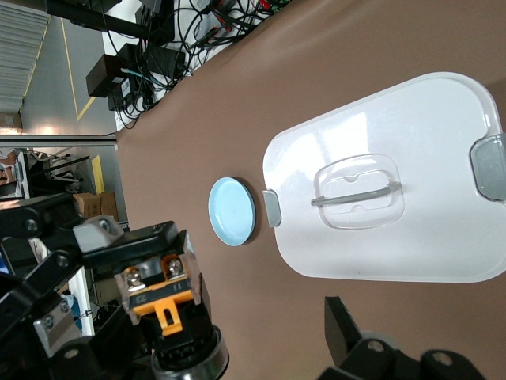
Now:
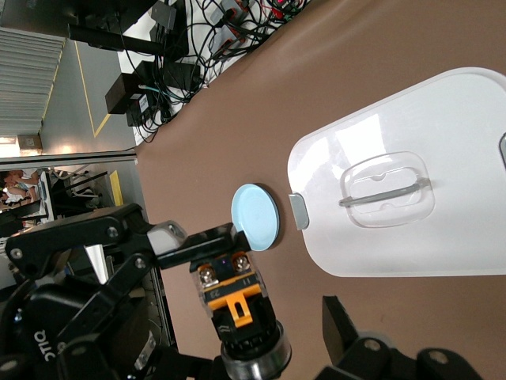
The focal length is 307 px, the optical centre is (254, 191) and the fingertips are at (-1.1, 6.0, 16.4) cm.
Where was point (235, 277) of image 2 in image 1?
[165, 281]
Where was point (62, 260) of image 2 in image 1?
out of view
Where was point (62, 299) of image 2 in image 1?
out of view
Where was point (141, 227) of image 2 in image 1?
[67, 221]
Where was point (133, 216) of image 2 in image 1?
[61, 208]
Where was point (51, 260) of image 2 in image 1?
out of view
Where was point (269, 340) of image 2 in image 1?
[204, 348]
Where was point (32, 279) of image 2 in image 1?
out of view
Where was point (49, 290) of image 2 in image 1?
out of view
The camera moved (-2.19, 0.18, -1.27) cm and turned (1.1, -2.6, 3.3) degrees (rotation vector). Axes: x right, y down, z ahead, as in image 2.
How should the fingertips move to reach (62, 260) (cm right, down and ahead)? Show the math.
Match in image 1: out of view, so can't triangulate
Estimated depth ≈ 15.7 cm
Right of the camera = (x − centre x) × depth / focal length = (62 − 254) × 15.7 / 307 = -9.8 cm
Down from the camera = (y − centre y) × depth / focal length = (260 − 191) × 15.7 / 307 = 3.5 cm
Offset = (right, down, depth) − fingertips = (-9.8, 3.5, 15.7) − (-1.1, 6.0, 16.4) = (-8.7, -2.5, -0.7) cm
If I closed now, would that point be between the fingertips? no
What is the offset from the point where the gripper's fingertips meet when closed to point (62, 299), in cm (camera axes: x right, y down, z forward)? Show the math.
Match in image 1: out of view, so can't triangulate
Estimated depth ≈ 14.6 cm
Right of the camera ≈ -9.3 cm
Down from the camera ≈ 5.2 cm
Offset = (right, down, depth) − fingertips = (-9.3, 5.2, 14.6) − (-1.1, 6.0, 16.4) = (-8.2, -0.8, -1.8) cm
If I closed now, would that point be between the fingertips? no
